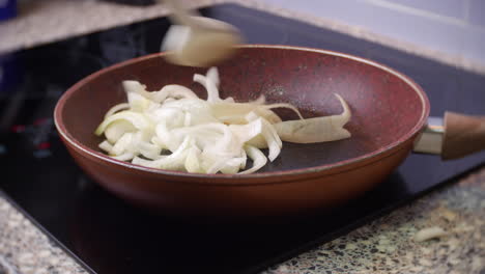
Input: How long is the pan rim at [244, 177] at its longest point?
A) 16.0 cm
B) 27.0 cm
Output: B
